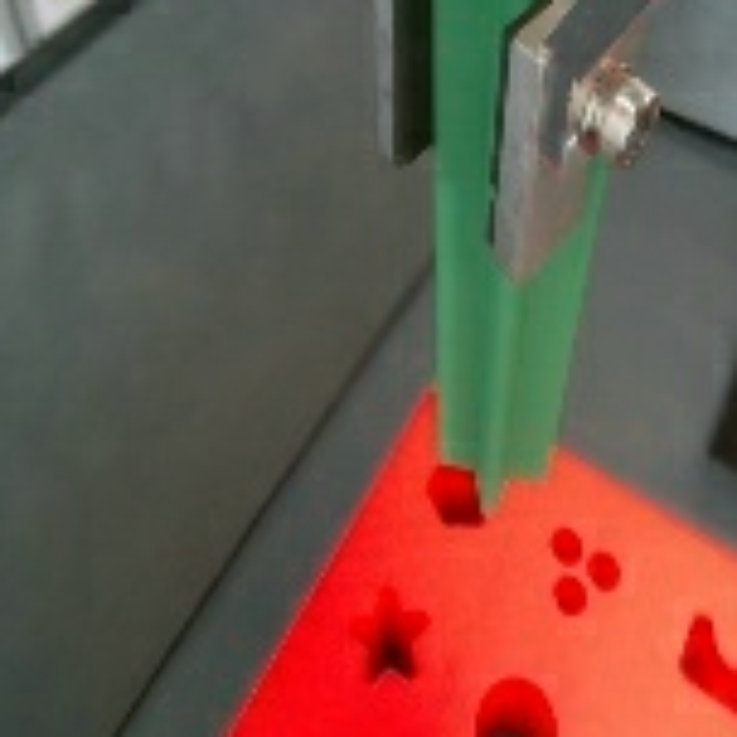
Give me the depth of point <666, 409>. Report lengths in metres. About 0.468 m.
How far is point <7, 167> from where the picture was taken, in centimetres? Looks like 38.4 cm.
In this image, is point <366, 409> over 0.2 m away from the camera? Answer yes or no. Yes
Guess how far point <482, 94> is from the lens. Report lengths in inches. Looks like 5.3 in.
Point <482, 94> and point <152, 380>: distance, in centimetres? About 31.7 cm apart.
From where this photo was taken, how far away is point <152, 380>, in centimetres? Estimated at 41.7 cm.
